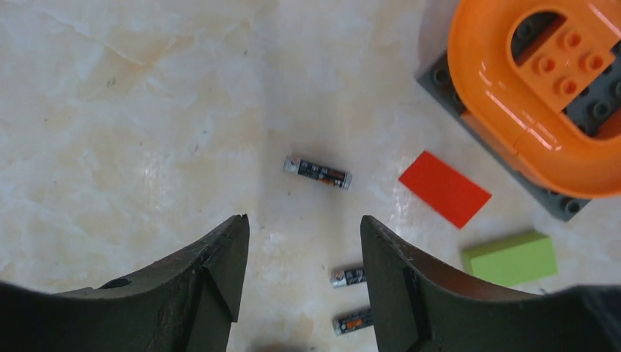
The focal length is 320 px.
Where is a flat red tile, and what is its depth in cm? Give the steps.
Location: (444, 188)
Opposite edges: (411, 163), (477, 213)
Apparent size = √((477 - 411)² + (213 - 163)²) = 83 px
Actual size ≈ 4.8 cm
Distance from the camera = focal length × actual size / apparent size = 320 × 4.8 / 83 = 18.5 cm
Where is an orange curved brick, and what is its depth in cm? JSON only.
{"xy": [527, 95], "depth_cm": 16.5}
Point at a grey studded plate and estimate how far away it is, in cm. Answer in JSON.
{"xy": [439, 73], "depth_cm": 18.0}
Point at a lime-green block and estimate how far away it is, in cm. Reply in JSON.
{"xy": [509, 259], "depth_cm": 19.4}
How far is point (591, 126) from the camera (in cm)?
18.3
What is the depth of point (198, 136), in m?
0.201
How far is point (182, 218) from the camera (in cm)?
20.9
